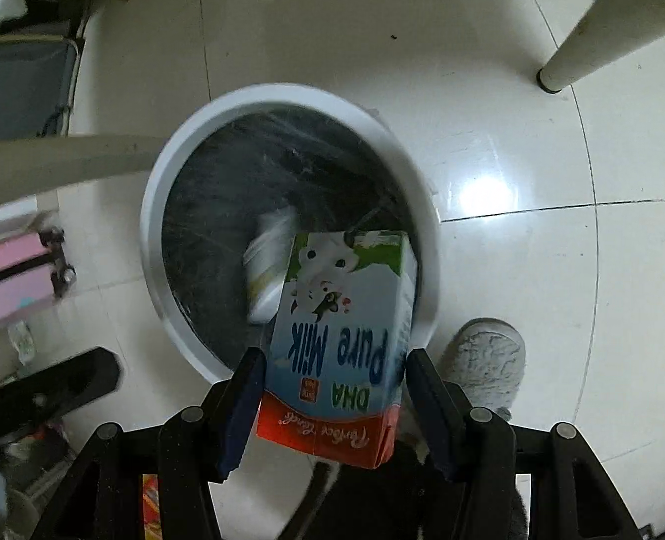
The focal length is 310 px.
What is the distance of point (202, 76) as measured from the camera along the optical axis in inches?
17.64

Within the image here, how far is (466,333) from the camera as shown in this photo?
41.9 cm

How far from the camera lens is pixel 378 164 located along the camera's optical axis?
18.3cm

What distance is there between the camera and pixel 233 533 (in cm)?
97.8

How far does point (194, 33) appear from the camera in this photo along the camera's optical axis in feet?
1.403

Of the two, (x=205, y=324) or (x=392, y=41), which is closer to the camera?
(x=205, y=324)

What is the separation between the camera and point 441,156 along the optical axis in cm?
37.7

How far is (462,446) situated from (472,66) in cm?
44.9

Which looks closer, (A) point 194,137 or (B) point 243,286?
(A) point 194,137

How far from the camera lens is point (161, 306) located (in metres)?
0.246

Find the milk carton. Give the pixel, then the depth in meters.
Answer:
(343,332), 0.118 meters

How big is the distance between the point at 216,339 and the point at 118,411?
111.2 centimetres

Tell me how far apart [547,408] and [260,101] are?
2.003 ft

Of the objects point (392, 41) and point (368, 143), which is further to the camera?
point (392, 41)

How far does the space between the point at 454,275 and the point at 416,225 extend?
273mm

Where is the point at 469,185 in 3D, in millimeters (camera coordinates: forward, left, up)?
(374, -184, 116)

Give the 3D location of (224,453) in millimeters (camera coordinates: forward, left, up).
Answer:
(69, 29, -49)

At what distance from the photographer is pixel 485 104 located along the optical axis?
0.336m
